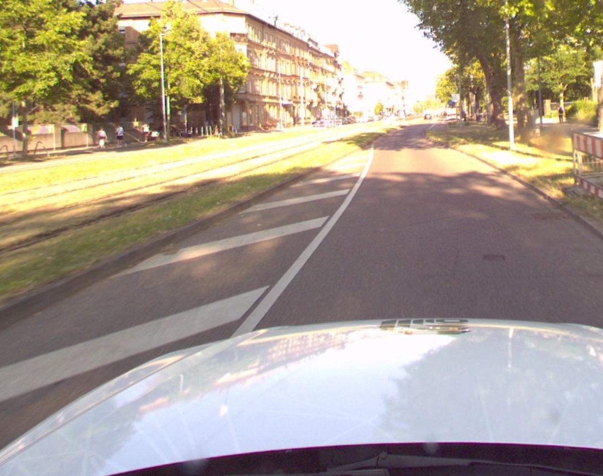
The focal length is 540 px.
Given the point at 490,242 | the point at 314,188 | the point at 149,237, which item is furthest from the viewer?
the point at 314,188

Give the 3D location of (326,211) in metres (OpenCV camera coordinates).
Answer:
(0.48, -0.44, 9.40)

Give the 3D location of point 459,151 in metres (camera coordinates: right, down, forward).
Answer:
(6.99, -3.59, 23.04)

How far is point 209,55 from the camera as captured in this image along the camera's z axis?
6610 centimetres

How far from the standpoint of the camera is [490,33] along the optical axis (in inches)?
1239

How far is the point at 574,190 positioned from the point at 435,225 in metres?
2.89

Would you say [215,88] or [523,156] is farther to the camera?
[215,88]

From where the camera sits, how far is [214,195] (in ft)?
38.6

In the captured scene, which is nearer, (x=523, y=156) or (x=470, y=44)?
(x=523, y=156)

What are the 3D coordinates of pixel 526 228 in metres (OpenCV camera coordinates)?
(3.01, -0.07, 7.00)

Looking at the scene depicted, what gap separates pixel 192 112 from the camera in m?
67.3

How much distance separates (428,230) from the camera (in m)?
7.27

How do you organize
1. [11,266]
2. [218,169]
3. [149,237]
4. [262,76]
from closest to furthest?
[11,266] → [149,237] → [218,169] → [262,76]

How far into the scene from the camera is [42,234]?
9.04m

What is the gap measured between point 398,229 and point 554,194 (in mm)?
3488

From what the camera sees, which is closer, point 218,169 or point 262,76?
point 218,169

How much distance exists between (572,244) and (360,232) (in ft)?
9.13

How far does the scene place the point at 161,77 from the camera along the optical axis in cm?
4555

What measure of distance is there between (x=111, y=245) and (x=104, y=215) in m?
3.18

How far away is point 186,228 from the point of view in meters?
8.00

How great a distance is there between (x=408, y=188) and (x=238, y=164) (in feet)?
31.1

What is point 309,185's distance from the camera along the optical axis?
43.8 feet

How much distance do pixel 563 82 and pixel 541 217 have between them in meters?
63.1
